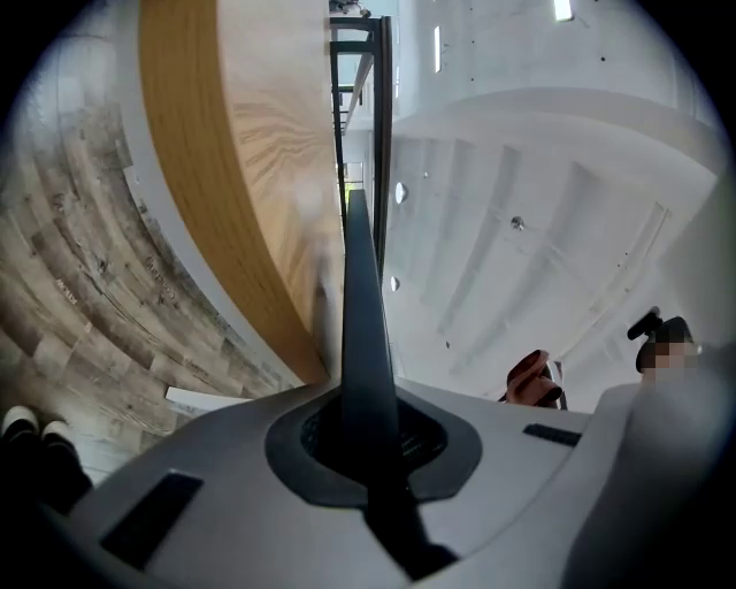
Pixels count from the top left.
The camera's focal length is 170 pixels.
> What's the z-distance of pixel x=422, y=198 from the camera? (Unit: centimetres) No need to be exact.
535 centimetres, roughly.
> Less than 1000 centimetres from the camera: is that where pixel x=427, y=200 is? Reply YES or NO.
YES
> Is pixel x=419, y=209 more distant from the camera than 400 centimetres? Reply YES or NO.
YES
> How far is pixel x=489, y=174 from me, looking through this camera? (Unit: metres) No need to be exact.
The camera is 2.74 metres from pixel x=489, y=174.
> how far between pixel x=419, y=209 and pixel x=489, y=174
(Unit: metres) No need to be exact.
Estimated: 2.98 metres.
